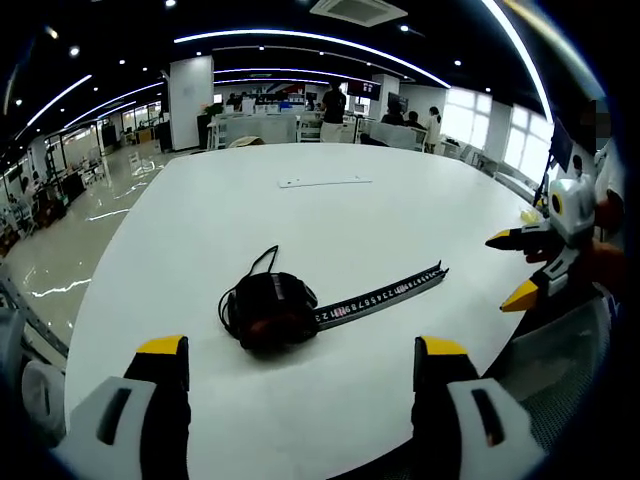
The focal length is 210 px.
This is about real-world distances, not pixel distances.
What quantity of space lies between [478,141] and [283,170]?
626.7 centimetres

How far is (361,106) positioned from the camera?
3232mm

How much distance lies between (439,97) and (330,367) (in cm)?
759.7

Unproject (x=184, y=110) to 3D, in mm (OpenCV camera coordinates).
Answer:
(-2951, -3140, 3597)

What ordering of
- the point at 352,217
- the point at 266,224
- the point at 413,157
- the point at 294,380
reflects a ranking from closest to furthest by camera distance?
the point at 294,380 < the point at 266,224 < the point at 352,217 < the point at 413,157

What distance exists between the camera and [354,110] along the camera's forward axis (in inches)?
129.11

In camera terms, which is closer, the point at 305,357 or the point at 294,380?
the point at 294,380

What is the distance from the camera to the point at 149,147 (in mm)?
3890

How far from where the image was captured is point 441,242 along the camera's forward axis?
396 mm

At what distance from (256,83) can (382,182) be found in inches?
255.28

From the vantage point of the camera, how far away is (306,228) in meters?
0.401

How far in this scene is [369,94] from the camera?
9.985 ft

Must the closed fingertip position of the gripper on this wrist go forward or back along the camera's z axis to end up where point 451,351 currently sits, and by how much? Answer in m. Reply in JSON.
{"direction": "back", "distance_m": 0.044}

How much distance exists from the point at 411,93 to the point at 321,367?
819.4 centimetres

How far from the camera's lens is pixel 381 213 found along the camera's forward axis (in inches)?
18.62

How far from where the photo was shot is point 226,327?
0.720ft

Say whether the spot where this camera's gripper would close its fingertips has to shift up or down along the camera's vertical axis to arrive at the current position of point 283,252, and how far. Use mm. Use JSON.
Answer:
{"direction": "up", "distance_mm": 45}

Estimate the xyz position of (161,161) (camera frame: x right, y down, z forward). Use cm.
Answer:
(-312.1, -173.4, 340.6)

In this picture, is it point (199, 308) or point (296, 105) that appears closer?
point (199, 308)

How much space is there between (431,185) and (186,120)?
5.288m

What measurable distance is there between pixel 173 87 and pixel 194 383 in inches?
226.78

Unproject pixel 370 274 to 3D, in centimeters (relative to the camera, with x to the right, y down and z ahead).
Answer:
(9.2, 4.6, 31.2)

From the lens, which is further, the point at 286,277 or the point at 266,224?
the point at 266,224

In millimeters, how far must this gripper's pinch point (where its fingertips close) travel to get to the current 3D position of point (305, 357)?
111

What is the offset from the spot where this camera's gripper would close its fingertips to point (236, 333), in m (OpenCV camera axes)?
(-0.075, 0.028, 0.069)

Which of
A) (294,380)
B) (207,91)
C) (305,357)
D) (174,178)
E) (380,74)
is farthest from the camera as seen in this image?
(380,74)

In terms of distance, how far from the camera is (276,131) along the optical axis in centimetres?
122.8
